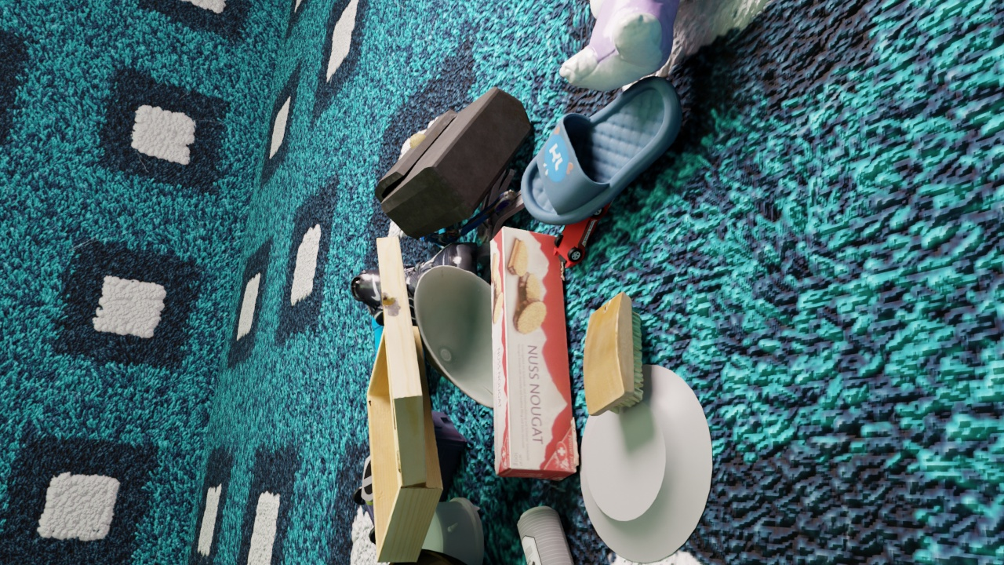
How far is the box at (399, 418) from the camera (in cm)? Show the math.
Edges: (391, 235), (411, 562)
Physical size across the line of sight ≈ 35.3 cm
Size in the image = √((411 - 391)² + (562 - 235)²) = 328 px
Focal length ≈ 720 px
Depth = focal length · physical size / size in the image = 720 · 35.3 / 328 = 77.5 cm
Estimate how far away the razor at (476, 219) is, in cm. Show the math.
Edges: (430, 242), (517, 194)
Physical size across the line of sight ≈ 12.5 cm
Size in the image = √((517 - 430)² + (242 - 194)²) = 99 px
Depth = focal length · physical size / size in the image = 720 · 12.5 / 99 = 90.9 cm
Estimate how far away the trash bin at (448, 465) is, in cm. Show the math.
Edges: (362, 509), (464, 437)
Physical size across the line of sight ≈ 16.4 cm
Size in the image = √((464 - 362)² + (509 - 437)²) = 125 px
Depth = focal length · physical size / size in the image = 720 · 16.4 / 125 = 94.5 cm
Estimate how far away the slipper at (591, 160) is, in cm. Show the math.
Edges: (529, 213), (670, 83)
Physical size across the line of sight ≈ 19.3 cm
Size in the image = √((670 - 529)² + (213 - 83)²) = 192 px
Depth = focal length · physical size / size in the image = 720 · 19.3 / 192 = 72.4 cm
